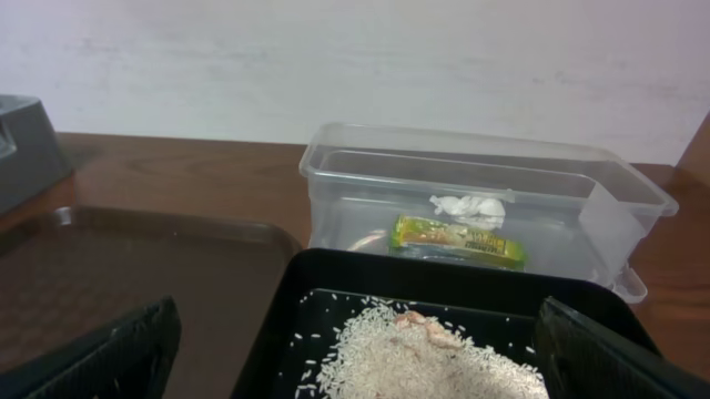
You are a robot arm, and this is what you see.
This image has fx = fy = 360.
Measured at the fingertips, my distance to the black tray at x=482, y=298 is 24.7 cm.
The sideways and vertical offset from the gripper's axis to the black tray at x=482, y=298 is 11.1 cm right and 13.6 cm down.
